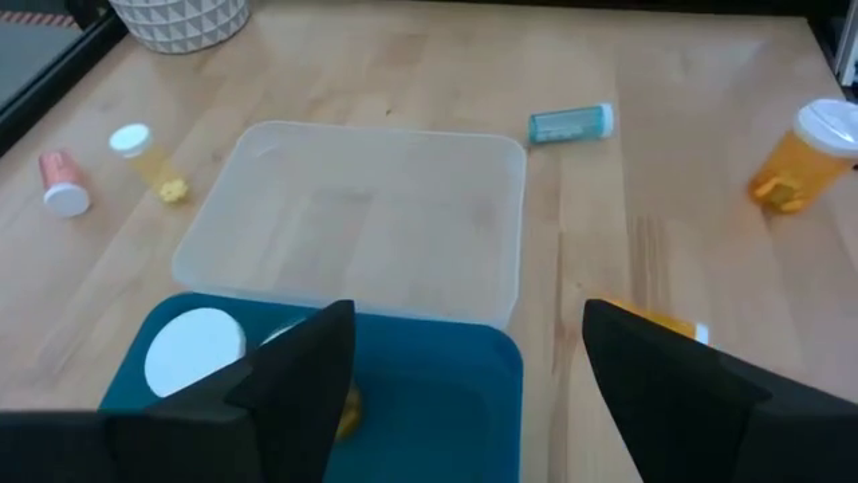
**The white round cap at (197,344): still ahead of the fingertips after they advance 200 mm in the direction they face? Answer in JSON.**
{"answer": false}

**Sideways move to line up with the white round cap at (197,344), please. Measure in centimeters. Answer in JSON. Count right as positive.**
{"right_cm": -12.0}

